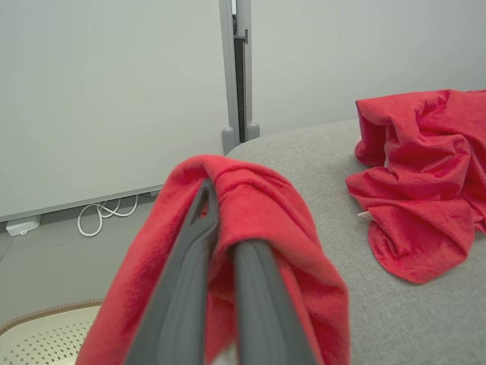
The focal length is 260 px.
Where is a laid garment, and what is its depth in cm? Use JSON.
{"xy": [433, 185], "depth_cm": 23.0}
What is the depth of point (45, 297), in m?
0.647
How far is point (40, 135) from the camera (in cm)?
68.8
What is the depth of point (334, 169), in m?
0.368
